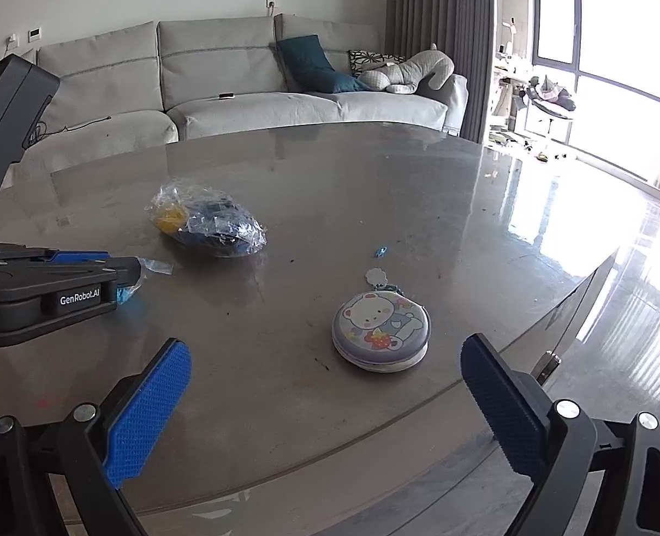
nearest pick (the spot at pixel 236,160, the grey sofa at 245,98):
The spot at pixel 236,160.
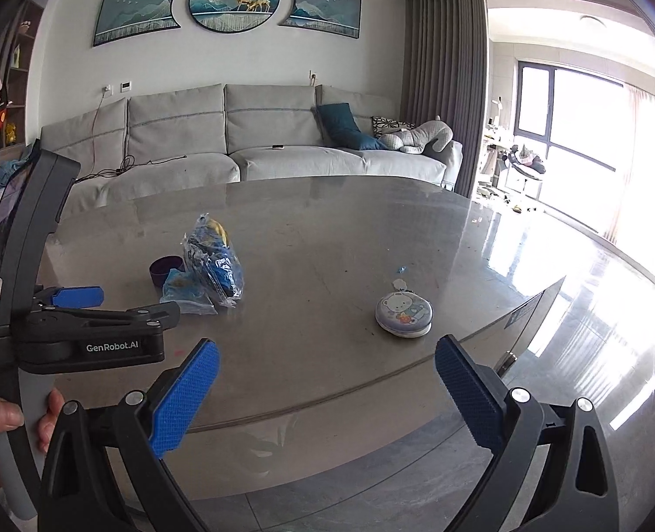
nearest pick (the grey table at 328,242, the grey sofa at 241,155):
The grey table.
